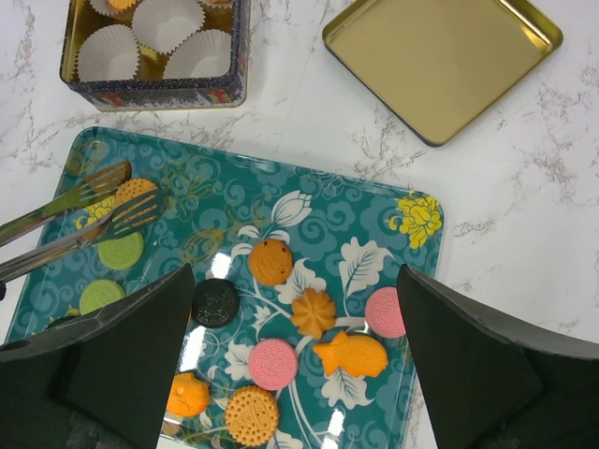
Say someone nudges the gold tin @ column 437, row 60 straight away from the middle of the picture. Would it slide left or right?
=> Right
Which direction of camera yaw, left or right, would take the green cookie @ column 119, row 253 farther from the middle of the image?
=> Right
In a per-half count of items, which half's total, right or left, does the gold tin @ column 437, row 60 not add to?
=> Left
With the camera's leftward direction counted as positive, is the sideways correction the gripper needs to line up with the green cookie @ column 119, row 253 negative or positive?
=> Positive
